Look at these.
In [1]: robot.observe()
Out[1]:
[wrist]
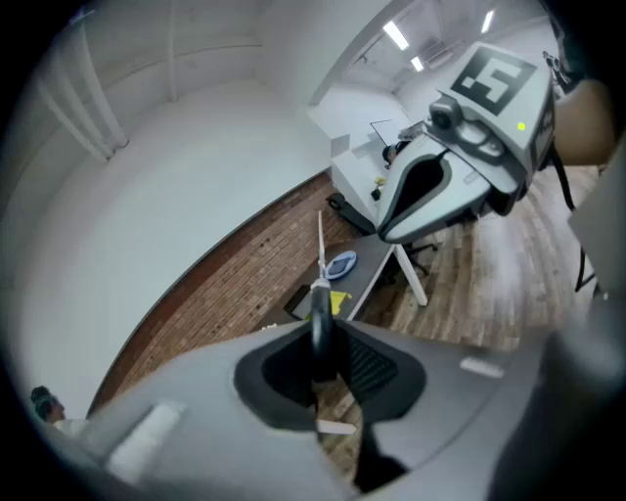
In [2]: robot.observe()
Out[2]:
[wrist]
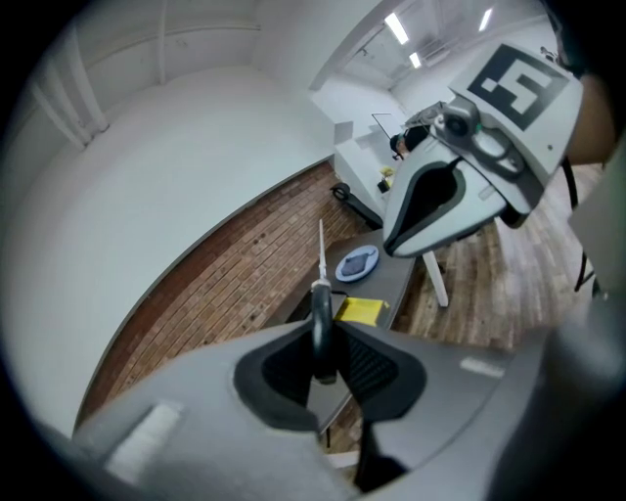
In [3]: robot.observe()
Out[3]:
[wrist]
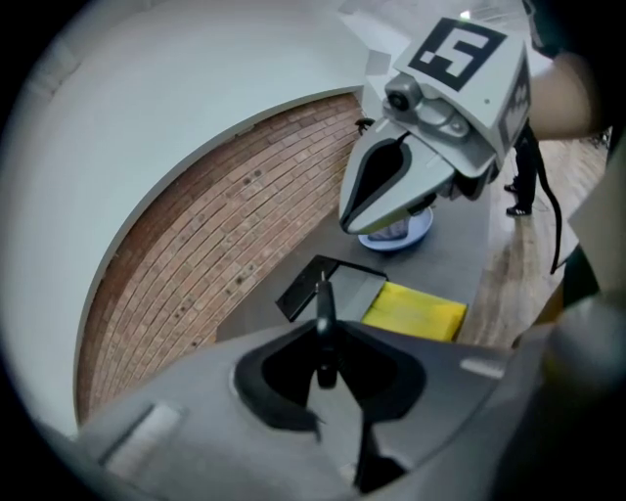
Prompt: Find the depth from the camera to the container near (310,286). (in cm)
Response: The estimated depth of the container near (310,286) from the camera is 39.4 cm.

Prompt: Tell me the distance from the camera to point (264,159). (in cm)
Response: The camera is separated from point (264,159) by 70.1 cm.

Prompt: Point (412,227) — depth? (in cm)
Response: The camera is separated from point (412,227) by 41.9 cm.

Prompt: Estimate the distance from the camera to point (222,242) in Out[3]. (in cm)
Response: Point (222,242) in Out[3] appears at a camera distance of 67.8 cm.

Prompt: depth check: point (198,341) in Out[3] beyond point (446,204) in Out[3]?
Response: Yep

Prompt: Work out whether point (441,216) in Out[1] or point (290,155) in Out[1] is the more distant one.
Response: Between point (441,216) in Out[1] and point (290,155) in Out[1], the more distant from the lens is point (290,155) in Out[1].

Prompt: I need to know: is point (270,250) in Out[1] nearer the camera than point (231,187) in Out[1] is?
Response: Nope

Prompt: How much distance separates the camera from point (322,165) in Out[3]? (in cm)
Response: The z-distance from the camera to point (322,165) in Out[3] is 87.0 cm.

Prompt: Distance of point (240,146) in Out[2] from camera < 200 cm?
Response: Yep

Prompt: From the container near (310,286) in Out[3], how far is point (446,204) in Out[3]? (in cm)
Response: The Euclidean distance from the container near (310,286) in Out[3] to point (446,204) in Out[3] measures 51.7 cm.

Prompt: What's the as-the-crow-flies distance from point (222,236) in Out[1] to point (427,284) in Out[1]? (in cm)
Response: The distance from point (222,236) in Out[1] to point (427,284) in Out[1] is 178.7 cm.

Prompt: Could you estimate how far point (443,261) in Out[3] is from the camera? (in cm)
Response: Looking through the camera, point (443,261) in Out[3] is about 28.8 cm away.

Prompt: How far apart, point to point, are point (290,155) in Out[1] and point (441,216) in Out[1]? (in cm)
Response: The real-world distance between point (290,155) in Out[1] and point (441,216) in Out[1] is approximately 156.8 cm.

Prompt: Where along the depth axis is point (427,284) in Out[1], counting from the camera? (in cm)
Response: Point (427,284) in Out[1] appears at a camera distance of 117.2 cm.

